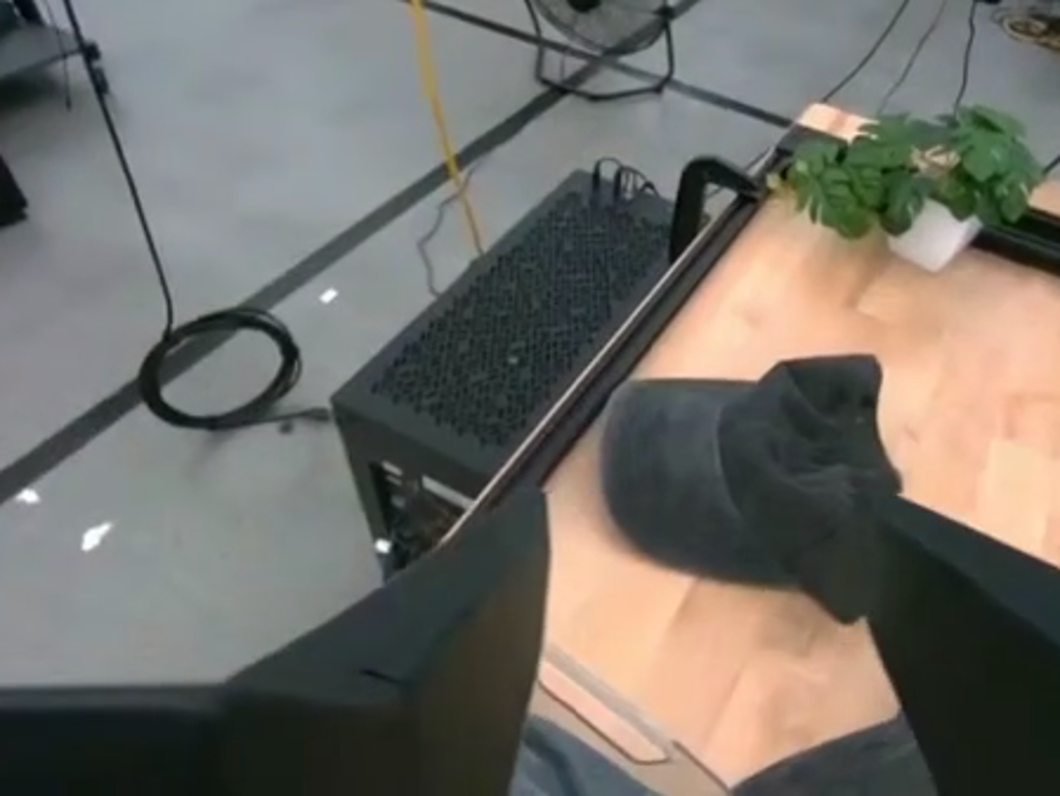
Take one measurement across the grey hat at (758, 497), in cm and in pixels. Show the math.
Actual span ≈ 18.5 cm
Endpoints: (611, 517), (897, 480)
Span in pixels = √((897 − 611)² + (517 − 480)²) = 288 px
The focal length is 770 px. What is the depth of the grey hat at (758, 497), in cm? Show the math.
Distance from the camera = focal length × actual span ÷ span in pixels = 770 × 18.5 ÷ 288 = 49.5 cm
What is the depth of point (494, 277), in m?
1.081
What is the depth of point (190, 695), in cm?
3.5
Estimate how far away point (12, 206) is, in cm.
201.9
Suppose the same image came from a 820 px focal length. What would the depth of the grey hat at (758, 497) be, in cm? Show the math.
Distance from the camera = focal length × actual span ÷ span in pixels = 820 × 18.5 ÷ 288 = 52.7 cm
